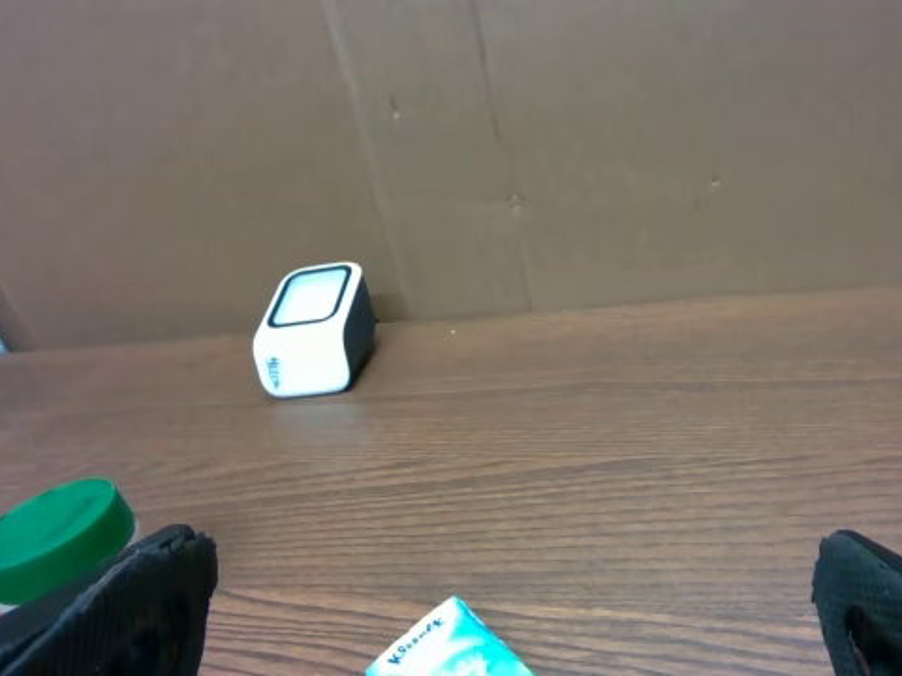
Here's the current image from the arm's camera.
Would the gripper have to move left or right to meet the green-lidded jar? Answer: Left.
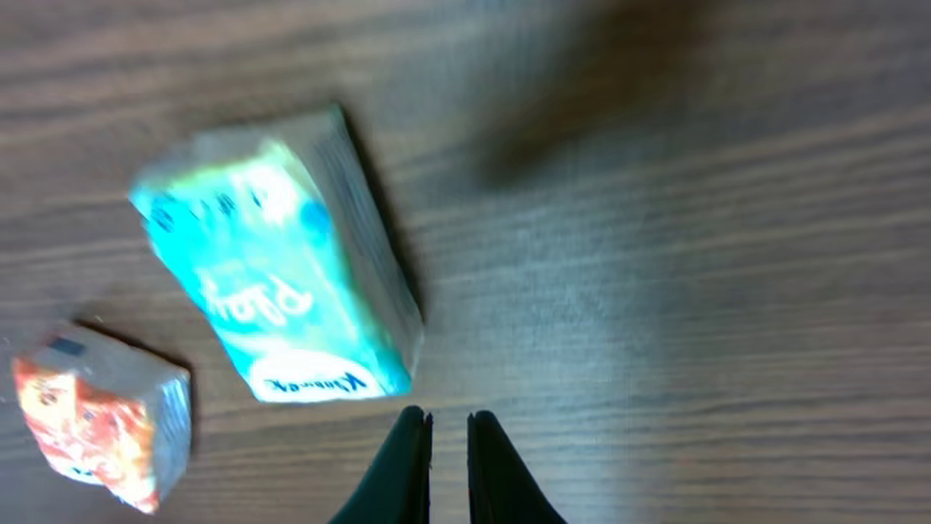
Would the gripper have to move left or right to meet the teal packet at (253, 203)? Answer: Left.
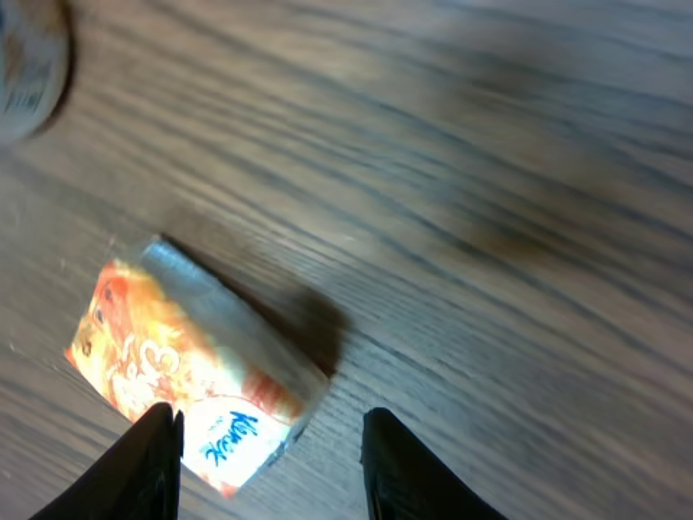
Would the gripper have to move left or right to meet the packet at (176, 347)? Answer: Left.
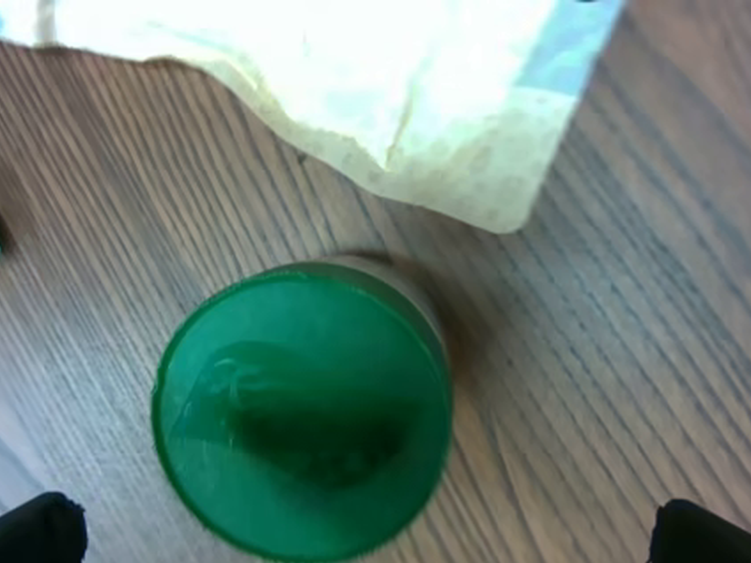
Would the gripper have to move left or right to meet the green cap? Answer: Left.
